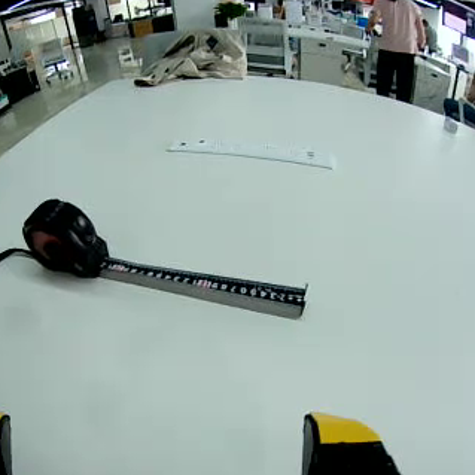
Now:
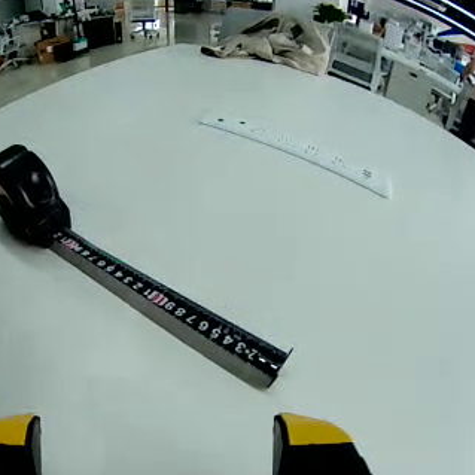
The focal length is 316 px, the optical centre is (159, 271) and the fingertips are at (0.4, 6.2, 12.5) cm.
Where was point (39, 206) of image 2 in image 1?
[87, 244]
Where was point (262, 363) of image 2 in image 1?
[291, 300]
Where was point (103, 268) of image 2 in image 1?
[154, 277]
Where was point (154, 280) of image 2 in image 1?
[195, 273]
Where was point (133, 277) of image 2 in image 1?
[179, 276]
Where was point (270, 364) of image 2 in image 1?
[296, 298]
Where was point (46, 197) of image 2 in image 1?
[91, 236]
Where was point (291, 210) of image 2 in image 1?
[267, 199]
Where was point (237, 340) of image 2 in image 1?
[269, 292]
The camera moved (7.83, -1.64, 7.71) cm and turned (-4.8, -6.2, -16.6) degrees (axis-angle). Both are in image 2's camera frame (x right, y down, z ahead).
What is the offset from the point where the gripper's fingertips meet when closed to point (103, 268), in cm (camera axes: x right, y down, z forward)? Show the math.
In image 1: (154, 277)
Lens distortion: small
With the camera's turn undone = (154, 277) rotated by (4.8, 6.2, 16.6) degrees = (190, 254)
Parallax in x = 190 - 103 = 87 px
Pixels from centre = 190 - 159 = 31 px
Depth = (focal length × move right - pixels from centre × move ahead) / parallax = (316 × 7.83 - 31 × 7.71) / 87 = (2474.28 - 239.01) / 87 = 2235.27 / 87 = 25.7 cm
Right of the camera = (x - centre x) × depth / focal length = (103 - 159) × 25.7 / 316 = -4.6 cm
Down from the camera = (y - centre y) × depth / focal length = (268 - 271) × 25.7 / 316 = -0.2 cm
Offset = (right, down, depth) - fingertips = (-4.6, -0.2, 25.7) - (0.4, 6.2, 12.5) = (-5.0, -6.4, 13.2) cm
Between the fingers? no
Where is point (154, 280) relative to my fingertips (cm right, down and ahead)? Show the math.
In image 1: (195, 273)
Lens distortion: small
With the camera's turn undone = (195, 273) rotated by (4.8, 6.2, 16.6) degrees = (232, 262)
Parallax in x = 232 - 154 = 78 px
Pixels from centre = 232 - 159 = 73 px
Depth = (focal length × move right - pixels from centre × move ahead) / parallax = (316 × 7.83 - 73 × 7.71) / 78 = (2474.28 - 562.83) / 78 = 1911.45 / 78 = 24.5 cm
Right of the camera = (x - centre x) × depth / focal length = (154 - 159) × 24.5 / 316 = -0.4 cm
Down from the camera = (y - centre y) × depth / focal length = (280 - 271) × 24.5 / 316 = 0.7 cm
Offset = (right, down, depth) - fingertips = (-0.4, 0.7, 24.5) - (0.4, 6.2, 12.5) = (-0.8, -5.5, 12.0) cm
Between the fingers? no
